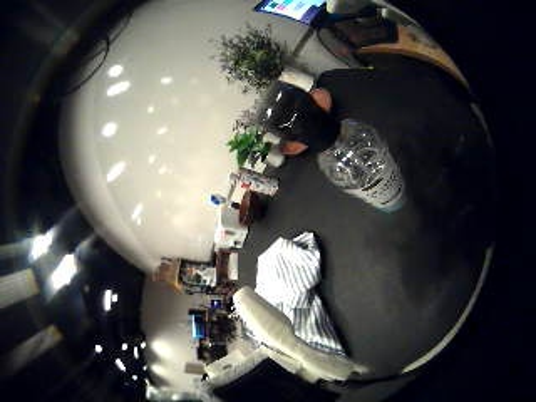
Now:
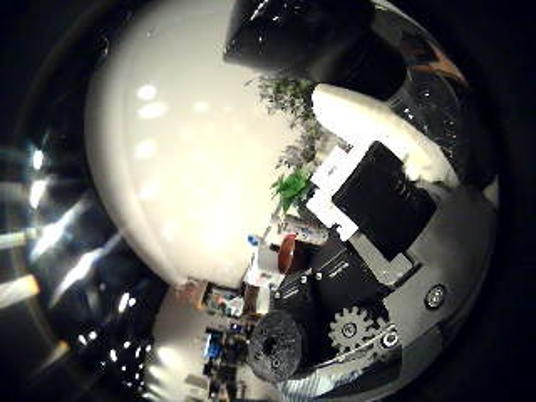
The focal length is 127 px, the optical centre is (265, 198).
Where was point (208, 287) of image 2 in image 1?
[181, 263]
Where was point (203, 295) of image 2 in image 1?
[178, 273]
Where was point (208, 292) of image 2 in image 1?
[182, 267]
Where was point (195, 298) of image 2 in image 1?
[171, 278]
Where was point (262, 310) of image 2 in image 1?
[234, 275]
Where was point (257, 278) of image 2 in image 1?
[222, 236]
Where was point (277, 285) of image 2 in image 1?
[241, 242]
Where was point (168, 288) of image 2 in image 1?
[144, 277]
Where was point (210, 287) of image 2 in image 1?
[183, 263]
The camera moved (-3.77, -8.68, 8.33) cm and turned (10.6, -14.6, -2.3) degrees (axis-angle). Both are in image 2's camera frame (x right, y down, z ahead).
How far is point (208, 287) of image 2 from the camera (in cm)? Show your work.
Same point in image 1: (181, 263)
Lens distortion: too large to triangulate
Estimated depth: about 192.4 cm
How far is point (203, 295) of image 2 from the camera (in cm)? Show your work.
Same point in image 1: (178, 273)
Lens distortion: too large to triangulate
Estimated depth: about 172.3 cm
